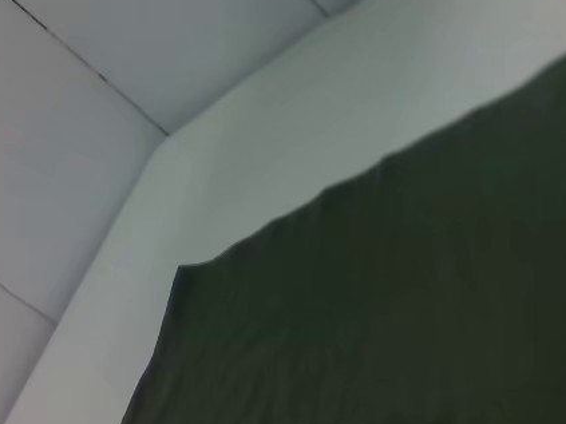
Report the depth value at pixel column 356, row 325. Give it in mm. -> 526 mm.
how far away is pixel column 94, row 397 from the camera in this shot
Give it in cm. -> 80.9 cm.
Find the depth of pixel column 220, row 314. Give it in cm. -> 69.2 cm.
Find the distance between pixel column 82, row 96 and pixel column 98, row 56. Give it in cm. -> 6.5 cm.
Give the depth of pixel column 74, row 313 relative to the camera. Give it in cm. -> 104.5 cm.
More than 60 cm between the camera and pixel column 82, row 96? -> Yes.
